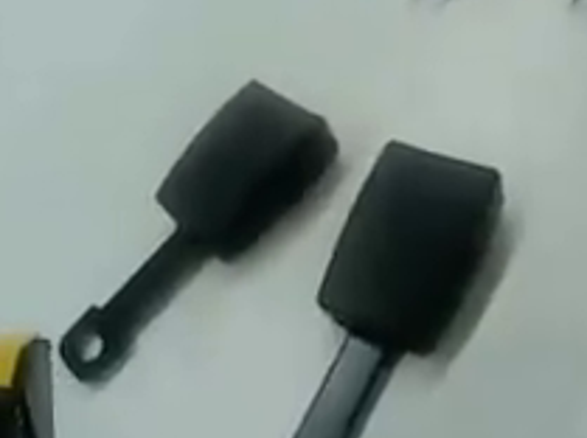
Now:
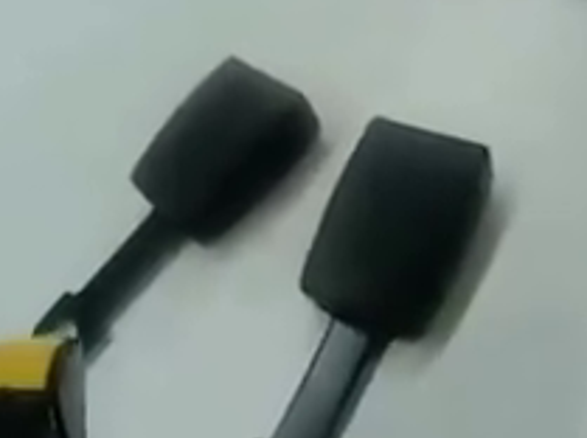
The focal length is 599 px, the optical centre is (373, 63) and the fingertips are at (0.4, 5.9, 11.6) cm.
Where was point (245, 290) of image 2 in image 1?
[264, 306]
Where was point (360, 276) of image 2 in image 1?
[375, 293]
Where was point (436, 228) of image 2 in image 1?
[448, 249]
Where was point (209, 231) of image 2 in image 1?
[231, 248]
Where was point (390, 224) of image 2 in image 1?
[404, 244]
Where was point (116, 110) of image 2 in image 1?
[136, 132]
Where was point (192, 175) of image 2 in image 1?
[215, 195]
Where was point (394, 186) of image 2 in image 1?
[408, 208]
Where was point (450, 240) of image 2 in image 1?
[462, 260]
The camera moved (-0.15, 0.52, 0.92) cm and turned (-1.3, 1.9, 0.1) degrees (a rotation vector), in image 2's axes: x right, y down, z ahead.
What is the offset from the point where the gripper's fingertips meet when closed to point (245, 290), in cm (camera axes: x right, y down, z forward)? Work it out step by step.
Same point in image 1: (264, 306)
Lens distortion: too large to triangulate
Depth by eye ≈ 21.8 cm
Right of the camera ≈ -5.0 cm
Down from the camera ≈ 8.9 cm
From the fingertips = (right, down, depth) − fingertips = (-5.0, 8.9, 21.8) − (0.4, 5.9, 11.6) = (-5.4, 3.0, 10.2) cm
Between the fingers? no
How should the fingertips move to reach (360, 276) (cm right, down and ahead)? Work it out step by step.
Same point in image 1: (375, 293)
Lens distortion: too large to triangulate
Depth by eye ≈ 19.3 cm
Right of the camera ≈ -0.4 cm
Down from the camera ≈ 7.2 cm
From the fingertips = (right, down, depth) − fingertips = (-0.4, 7.2, 19.3) − (0.4, 5.9, 11.6) = (-0.8, 1.3, 7.7) cm
Between the fingers? no
